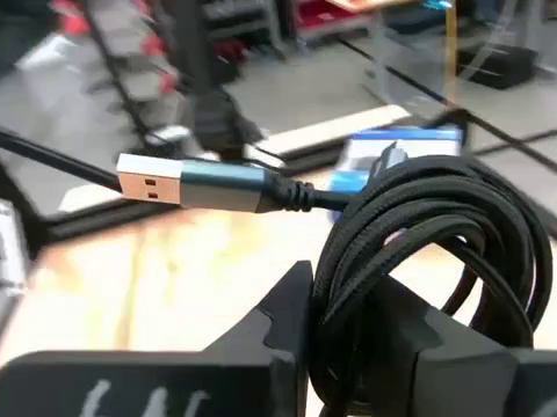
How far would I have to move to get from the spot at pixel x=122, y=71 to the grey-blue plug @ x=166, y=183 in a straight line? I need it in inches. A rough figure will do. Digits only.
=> 98
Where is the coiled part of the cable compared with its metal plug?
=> The coiled part of the cable is to the right of the metal plug.
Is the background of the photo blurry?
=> Yes, it is blurry.
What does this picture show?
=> A dark gripper holds a coiled black cable with a metal USB plug above a pale surface, with a blurry room behind it.
